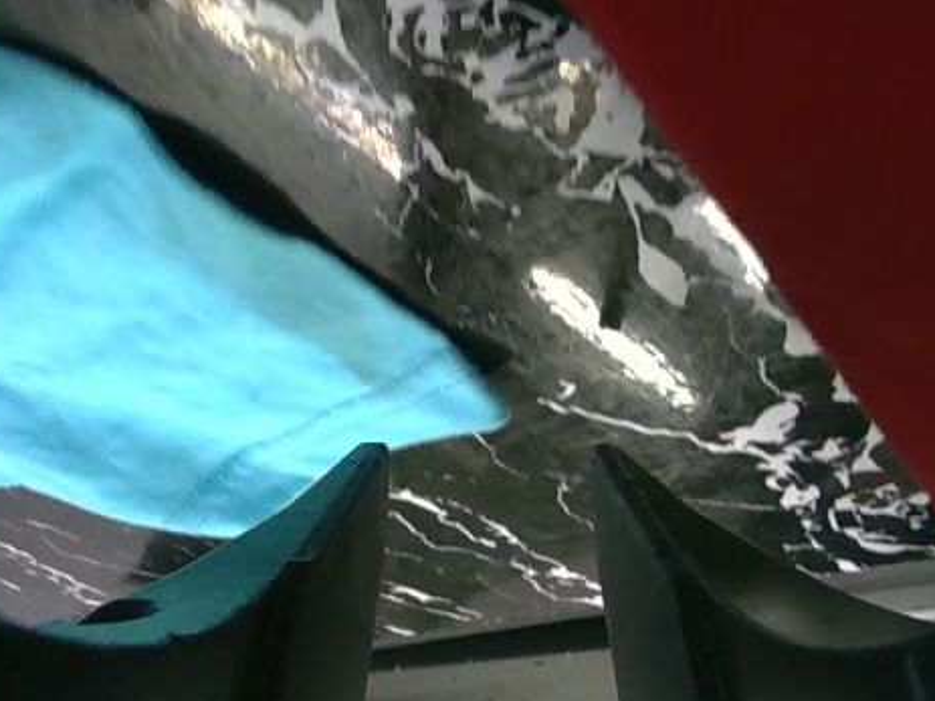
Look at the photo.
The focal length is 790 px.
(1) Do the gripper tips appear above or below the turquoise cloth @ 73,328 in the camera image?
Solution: Below.
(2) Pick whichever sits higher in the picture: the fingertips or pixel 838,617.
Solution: The fingertips.
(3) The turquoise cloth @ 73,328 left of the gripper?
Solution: Yes.
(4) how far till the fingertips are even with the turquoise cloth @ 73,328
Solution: 2.6 cm.
